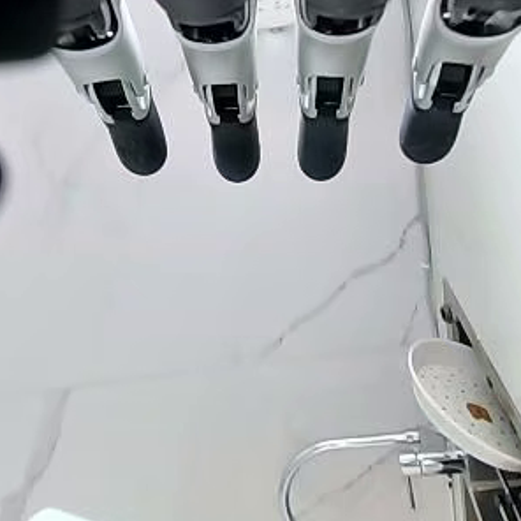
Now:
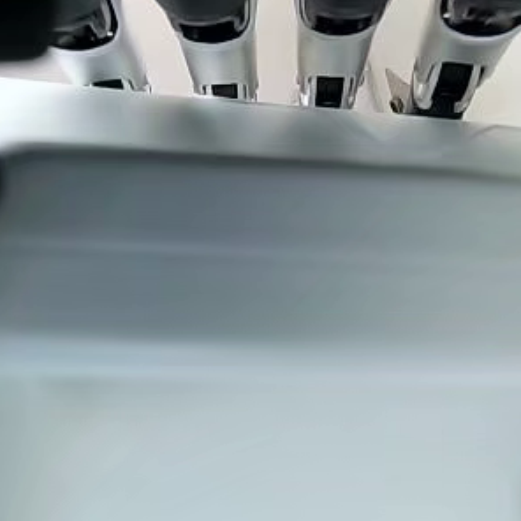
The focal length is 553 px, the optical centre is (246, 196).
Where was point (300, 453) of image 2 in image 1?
out of view
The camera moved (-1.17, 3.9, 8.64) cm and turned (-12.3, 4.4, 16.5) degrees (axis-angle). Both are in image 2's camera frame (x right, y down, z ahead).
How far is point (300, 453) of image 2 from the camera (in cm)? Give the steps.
Match in image 1: out of view, so can't triangulate
Estimated depth: about 8.5 cm
